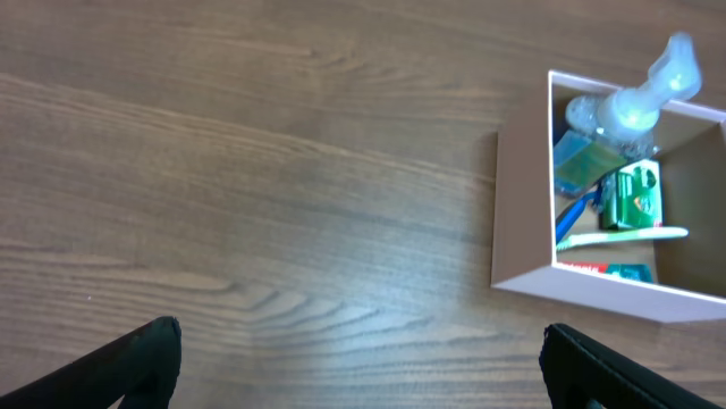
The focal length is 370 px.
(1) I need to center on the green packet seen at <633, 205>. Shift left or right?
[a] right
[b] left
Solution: [a]
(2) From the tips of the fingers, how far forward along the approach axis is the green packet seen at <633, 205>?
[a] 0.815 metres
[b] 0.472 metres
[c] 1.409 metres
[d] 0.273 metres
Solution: [d]
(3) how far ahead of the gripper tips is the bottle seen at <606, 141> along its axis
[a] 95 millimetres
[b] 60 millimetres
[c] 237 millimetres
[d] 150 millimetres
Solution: [c]
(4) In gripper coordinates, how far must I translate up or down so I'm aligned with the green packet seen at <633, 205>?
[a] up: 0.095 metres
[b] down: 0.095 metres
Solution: [b]
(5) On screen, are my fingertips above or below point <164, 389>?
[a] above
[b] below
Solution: [a]
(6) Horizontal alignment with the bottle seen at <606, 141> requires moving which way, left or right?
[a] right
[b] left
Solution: [a]
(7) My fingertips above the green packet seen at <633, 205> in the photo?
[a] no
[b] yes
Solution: [a]
